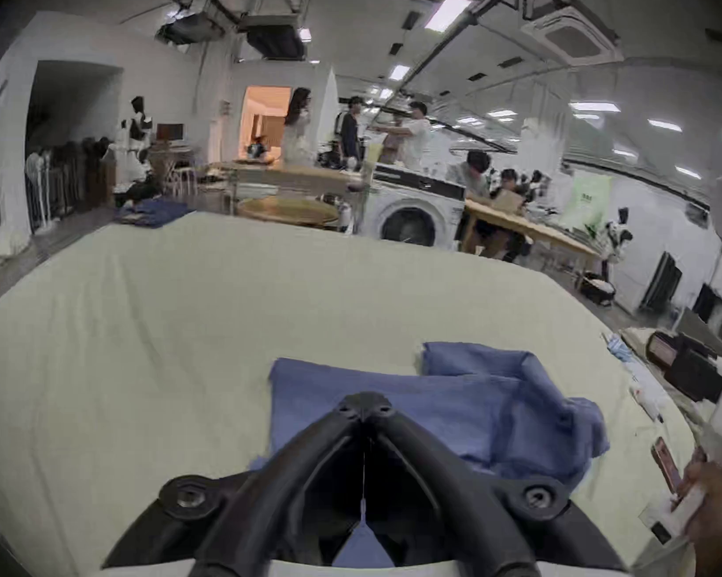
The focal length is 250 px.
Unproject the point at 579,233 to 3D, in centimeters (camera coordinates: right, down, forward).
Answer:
(409.9, -100.2, 346.9)

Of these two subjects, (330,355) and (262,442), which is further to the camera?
(330,355)

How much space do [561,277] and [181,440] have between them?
194.81 inches

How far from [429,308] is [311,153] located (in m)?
2.544

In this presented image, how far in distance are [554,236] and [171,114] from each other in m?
6.527

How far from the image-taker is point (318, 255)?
0.709m

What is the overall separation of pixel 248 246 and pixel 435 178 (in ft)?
3.626

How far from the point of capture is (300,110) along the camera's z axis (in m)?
2.276

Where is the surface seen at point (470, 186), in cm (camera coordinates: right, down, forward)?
(103.4, -95.8, 209.9)

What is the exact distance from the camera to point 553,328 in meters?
0.599

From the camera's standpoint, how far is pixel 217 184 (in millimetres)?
4093

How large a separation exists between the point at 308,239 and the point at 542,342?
0.761 metres

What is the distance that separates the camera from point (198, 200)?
313.7 centimetres

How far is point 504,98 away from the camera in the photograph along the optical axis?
17.349ft

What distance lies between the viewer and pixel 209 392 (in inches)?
10.22

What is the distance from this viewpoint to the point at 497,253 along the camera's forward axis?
2093 mm

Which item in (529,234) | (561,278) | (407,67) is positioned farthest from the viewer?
(407,67)

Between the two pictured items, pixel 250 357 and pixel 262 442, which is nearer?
pixel 262 442

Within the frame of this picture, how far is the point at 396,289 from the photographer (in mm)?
613

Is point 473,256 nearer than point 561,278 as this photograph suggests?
Yes

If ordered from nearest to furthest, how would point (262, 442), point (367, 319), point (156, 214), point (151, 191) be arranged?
1. point (262, 442)
2. point (367, 319)
3. point (156, 214)
4. point (151, 191)

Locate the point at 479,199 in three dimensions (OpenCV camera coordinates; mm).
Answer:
(1032, -773, 1944)

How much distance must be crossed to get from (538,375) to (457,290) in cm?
39.5
